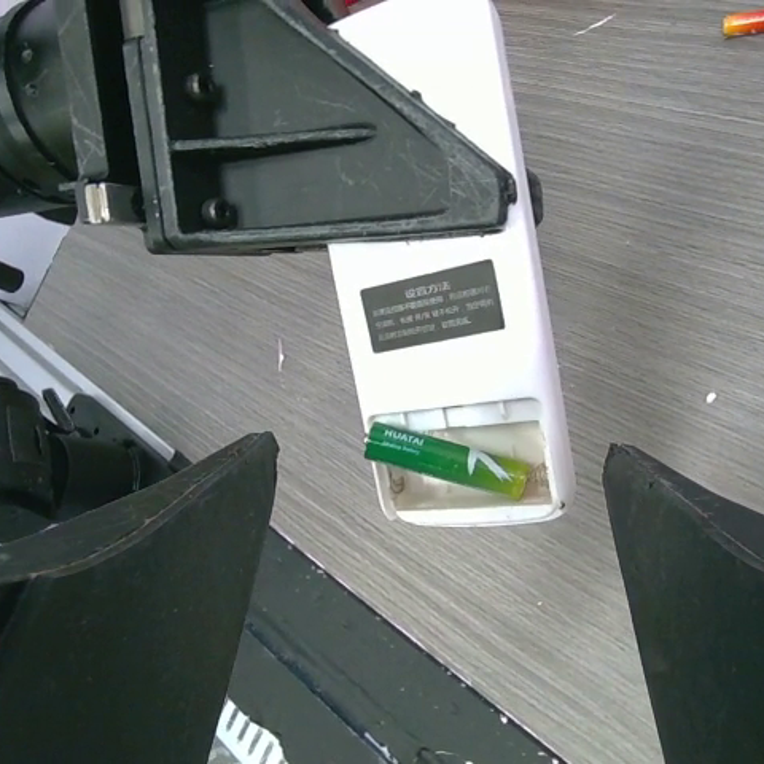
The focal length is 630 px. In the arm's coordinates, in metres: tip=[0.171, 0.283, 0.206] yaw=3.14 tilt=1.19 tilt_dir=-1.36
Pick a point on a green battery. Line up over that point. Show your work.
Green battery: pixel (417, 452)
Going straight down, the gripper lands at: (458, 462)
Error right in the image ≈ -0.010 m
Error up in the image ≈ 0.002 m
Image right, in the arm's axes = (cos(yaw), sin(yaw)) = (cos(3.14), sin(3.14)) = (-1.000, 0.002)
Image up, in the arm's axes = (-sin(yaw), cos(yaw)) = (-0.002, -1.000)
Move = error right × image right + error up × image up = -0.010 × (-1.000, 0.002) + 0.002 × (-0.002, -1.000) = (0.010, -0.002) m
New position = tip + move = (0.171, 0.283) + (0.010, -0.002) = (0.181, 0.281) m
Distance to move = √(0.010² + (-0.002)²) = 0.010 m
Lined up already (within 0.02 m)? 0.010 < 0.02, so yes
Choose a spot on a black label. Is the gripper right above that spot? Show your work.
Black label: pixel (452, 303)
Going straight down, the gripper lands at: (458, 462)
Error right in the image ≈ 0.005 m
Error up in the image ≈ 0.037 m
Image right, in the arm's axes = (cos(yaw), sin(yaw)) = (cos(3.14), sin(3.14)) = (-1.000, 0.002)
Image up, in the arm's axes = (-sin(yaw), cos(yaw)) = (-0.002, -1.000)
Move = error right × image right + error up × image up = 0.005 × (-1.000, 0.002) + 0.037 × (-0.002, -1.000) = (-0.005, -0.037) m
New position = tip + move = (0.171, 0.283) + (-0.005, -0.037) = (0.166, 0.246) m
Distance to move = √((-0.005)² + (-0.037)²) = 0.037 m
Lined up (within 0.02 m)? 0.037 ≥ 0.02, so no
